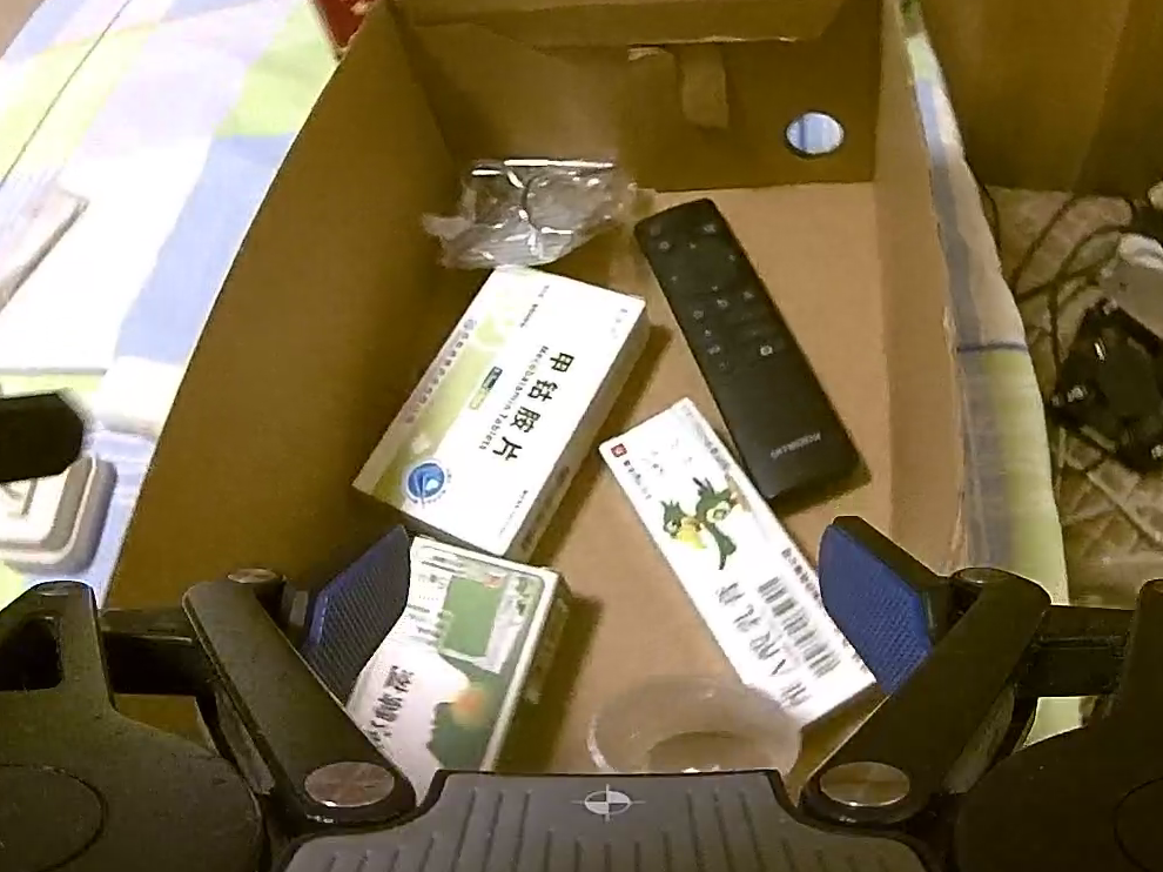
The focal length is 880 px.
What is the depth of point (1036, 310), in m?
0.688
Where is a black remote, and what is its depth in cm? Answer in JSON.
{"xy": [745, 347], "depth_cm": 34.3}
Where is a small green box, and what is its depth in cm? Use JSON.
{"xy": [457, 661], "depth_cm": 27.1}
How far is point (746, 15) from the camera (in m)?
0.332
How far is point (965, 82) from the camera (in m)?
0.791
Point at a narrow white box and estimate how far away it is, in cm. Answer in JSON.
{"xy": [727, 555], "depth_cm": 28.3}
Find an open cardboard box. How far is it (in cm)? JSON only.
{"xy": [234, 353], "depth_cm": 25.9}
